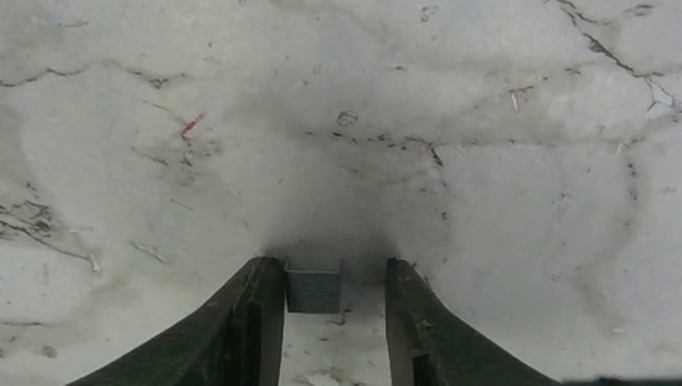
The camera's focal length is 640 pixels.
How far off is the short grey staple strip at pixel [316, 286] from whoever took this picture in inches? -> ~6.0 inches
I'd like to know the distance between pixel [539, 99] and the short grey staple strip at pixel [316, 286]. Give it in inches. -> ~2.6 inches
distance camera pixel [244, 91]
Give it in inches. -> ~5.1 inches
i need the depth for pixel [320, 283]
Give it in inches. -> ~6.0 inches
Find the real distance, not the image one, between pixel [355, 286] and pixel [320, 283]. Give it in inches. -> ~0.4 inches
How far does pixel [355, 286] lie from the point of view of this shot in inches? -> ~6.1 inches
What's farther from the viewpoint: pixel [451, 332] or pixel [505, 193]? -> pixel [505, 193]
